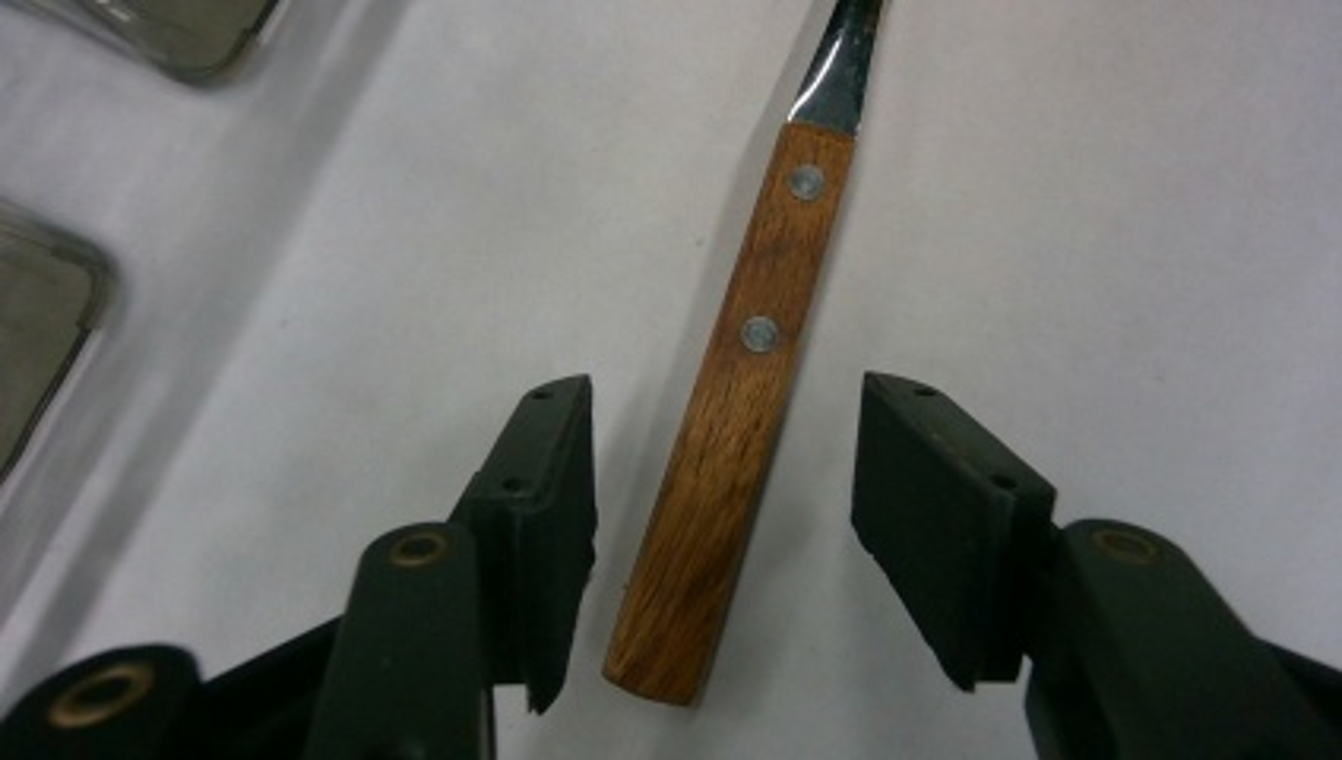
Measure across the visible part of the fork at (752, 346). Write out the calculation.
Physical span ≈ 1.5 cm
Opposite edges: (712, 334), (800, 361)
Apparent span = √((800 − 712)² + (361 − 334)²) = 92 px
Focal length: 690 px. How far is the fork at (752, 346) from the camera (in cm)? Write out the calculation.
Depth = focal length × physical span / apparent span = 690 × 1.5 / 92 = 11.2 cm
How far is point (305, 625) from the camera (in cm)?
12.1
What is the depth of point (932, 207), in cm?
12.7
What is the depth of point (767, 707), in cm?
11.7
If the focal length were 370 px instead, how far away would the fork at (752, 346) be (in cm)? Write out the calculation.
Depth = focal length × physical span / apparent span = 370 × 1.5 / 92 = 6.0 cm
